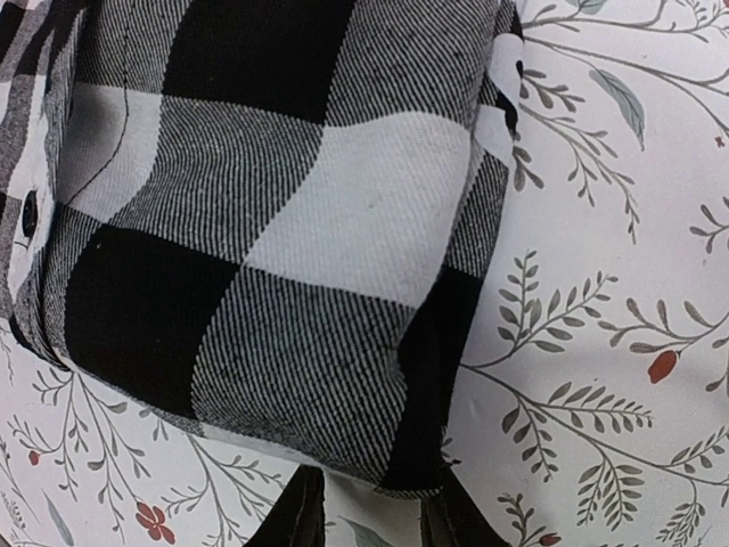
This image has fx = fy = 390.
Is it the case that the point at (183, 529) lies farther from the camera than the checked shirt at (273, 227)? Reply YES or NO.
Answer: YES
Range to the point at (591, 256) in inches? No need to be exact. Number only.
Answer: 4
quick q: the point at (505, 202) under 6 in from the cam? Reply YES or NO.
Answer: YES
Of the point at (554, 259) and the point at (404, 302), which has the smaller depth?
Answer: point at (404, 302)
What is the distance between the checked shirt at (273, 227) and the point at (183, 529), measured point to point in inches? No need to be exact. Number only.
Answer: 4
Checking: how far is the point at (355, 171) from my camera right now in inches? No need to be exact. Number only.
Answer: 3
